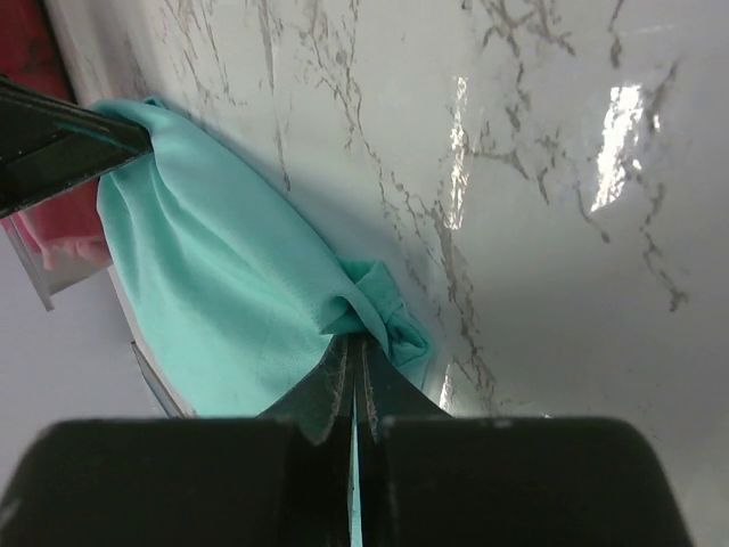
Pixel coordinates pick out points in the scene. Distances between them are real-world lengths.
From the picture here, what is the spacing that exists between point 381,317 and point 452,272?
31 mm

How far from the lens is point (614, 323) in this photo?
88mm

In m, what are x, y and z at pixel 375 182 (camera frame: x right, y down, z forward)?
(0.004, -0.026, 0.129)

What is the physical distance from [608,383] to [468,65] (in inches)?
2.90

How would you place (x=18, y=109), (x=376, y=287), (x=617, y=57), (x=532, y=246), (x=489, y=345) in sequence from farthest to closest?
(x=18, y=109) > (x=376, y=287) > (x=489, y=345) > (x=532, y=246) > (x=617, y=57)

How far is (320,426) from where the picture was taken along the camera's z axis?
2.75 inches

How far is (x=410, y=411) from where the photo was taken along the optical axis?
3.11 inches

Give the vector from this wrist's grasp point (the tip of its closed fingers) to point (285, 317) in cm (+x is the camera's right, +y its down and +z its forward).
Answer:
(-2.9, -0.4, 2.8)

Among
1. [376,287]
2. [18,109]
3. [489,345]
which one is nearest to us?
[489,345]

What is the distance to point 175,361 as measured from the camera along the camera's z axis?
259 millimetres

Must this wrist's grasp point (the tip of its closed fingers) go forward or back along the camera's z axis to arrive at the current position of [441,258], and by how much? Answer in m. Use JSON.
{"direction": "back", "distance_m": 0.030}

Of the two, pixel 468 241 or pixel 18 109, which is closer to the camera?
pixel 468 241

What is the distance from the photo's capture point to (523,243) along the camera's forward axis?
98 millimetres

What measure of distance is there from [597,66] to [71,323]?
0.862 meters

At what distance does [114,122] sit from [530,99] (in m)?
0.220

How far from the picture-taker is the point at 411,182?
118 mm

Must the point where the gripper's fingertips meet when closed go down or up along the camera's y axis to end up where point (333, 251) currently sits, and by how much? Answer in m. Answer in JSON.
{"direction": "up", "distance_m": 0.029}

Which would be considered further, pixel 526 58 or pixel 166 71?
pixel 166 71

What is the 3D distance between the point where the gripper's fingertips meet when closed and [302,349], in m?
0.033

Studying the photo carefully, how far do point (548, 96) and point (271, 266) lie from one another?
10.6cm

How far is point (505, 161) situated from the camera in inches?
3.71

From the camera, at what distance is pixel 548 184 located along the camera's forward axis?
0.089 meters

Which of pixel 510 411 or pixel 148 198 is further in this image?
pixel 148 198

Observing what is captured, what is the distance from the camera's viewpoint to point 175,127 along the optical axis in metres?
0.213

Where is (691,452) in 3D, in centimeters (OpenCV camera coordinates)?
(6.4, 3.5, 8.6)

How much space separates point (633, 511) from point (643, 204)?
63 mm

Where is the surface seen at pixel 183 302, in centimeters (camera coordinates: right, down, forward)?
(-8.9, 1.4, 22.3)
